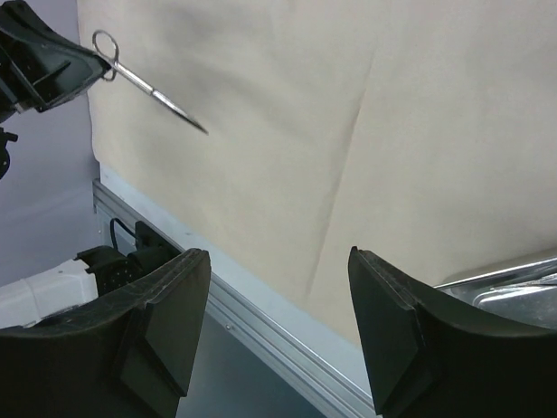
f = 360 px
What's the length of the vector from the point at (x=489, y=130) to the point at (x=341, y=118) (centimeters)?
About 13.8 centimeters apart.
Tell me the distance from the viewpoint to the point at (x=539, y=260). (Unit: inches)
Somewhere near 11.0 inches.
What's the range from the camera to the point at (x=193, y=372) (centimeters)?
The point at (x=193, y=372) sits about 73.7 centimeters away.
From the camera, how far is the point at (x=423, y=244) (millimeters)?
Somewhere near 344 millimeters.
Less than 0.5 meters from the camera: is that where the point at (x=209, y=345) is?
no
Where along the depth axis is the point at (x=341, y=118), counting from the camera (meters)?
Close to 0.368 meters.
